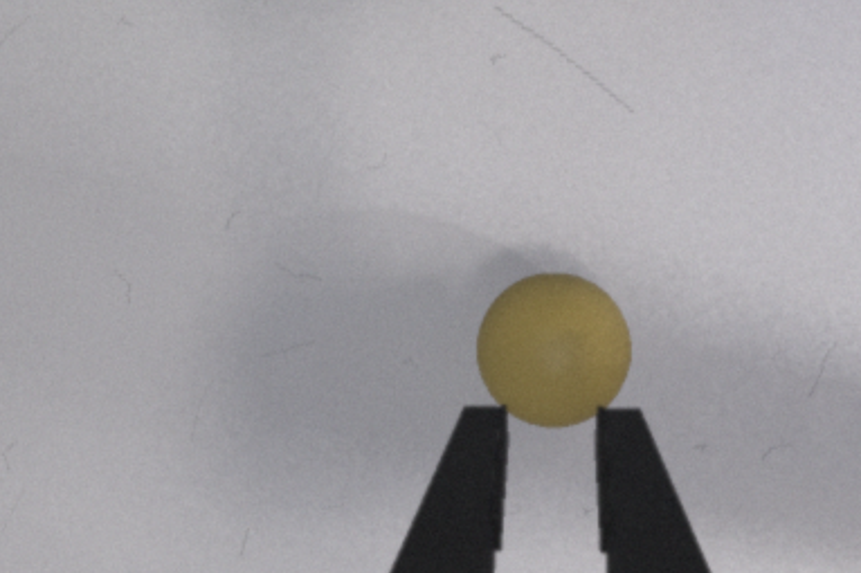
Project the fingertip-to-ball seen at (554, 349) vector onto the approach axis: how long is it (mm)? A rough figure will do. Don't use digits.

twenty-seven millimetres

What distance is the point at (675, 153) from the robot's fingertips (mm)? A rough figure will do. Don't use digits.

eighty-eight millimetres

